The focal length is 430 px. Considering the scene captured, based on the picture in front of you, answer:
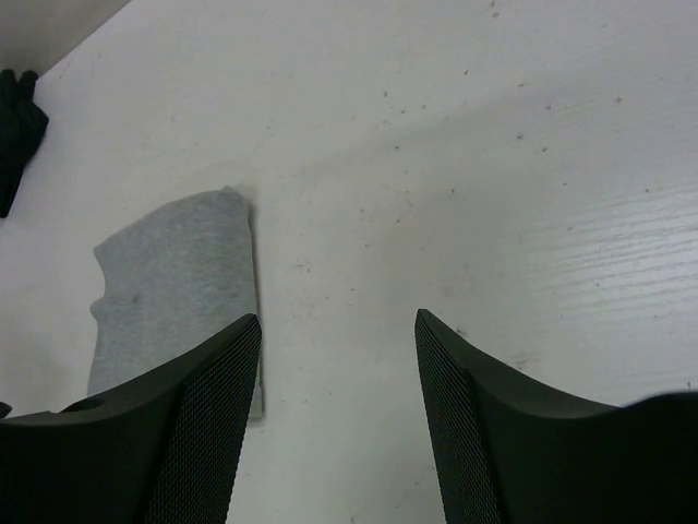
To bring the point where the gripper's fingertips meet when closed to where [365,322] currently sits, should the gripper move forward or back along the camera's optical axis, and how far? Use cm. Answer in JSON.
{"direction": "forward", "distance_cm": 10.3}

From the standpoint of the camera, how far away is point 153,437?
7.1cm

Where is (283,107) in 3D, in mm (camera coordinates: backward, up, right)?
(-325, 120, -52)

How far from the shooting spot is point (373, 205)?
26.4 cm

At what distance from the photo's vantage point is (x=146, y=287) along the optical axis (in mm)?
344

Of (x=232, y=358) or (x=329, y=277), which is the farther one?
(x=329, y=277)

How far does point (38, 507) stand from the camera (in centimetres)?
5.1

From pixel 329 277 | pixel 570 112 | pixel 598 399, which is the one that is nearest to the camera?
pixel 598 399

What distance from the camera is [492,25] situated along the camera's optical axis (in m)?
0.244

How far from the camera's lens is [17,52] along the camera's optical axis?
635mm

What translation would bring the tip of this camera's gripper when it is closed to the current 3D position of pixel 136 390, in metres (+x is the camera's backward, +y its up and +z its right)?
(0.065, -0.005, -0.037)

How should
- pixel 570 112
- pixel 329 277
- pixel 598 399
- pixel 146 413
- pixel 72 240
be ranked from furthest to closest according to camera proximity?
pixel 72 240 → pixel 329 277 → pixel 570 112 → pixel 598 399 → pixel 146 413

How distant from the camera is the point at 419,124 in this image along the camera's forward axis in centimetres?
25.7

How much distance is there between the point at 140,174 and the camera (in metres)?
0.419

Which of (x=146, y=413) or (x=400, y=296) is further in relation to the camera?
(x=400, y=296)

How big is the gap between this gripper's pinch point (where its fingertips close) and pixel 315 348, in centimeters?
12.4

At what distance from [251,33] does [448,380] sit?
0.365m

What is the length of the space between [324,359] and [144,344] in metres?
0.164

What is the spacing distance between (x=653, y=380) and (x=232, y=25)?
1.337ft

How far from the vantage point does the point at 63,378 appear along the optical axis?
427 mm

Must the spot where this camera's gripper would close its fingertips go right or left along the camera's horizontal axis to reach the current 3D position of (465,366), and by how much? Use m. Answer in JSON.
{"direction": "right", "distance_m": 0.030}

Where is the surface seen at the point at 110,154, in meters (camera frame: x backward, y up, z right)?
(-0.461, 0.121, -0.260)

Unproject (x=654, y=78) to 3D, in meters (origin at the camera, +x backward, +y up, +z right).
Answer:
(-0.195, 0.086, 0.140)

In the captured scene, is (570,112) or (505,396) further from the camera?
(570,112)

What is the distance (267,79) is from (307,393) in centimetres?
24.4

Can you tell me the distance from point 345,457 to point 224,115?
0.286 metres

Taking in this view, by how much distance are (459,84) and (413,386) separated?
0.569 ft
